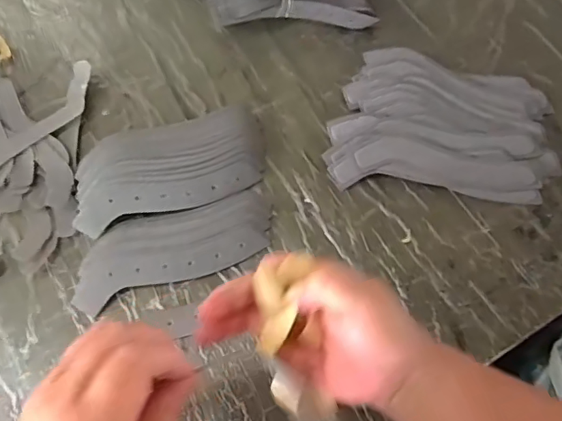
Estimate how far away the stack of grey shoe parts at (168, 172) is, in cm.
46.7
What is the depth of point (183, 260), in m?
0.44
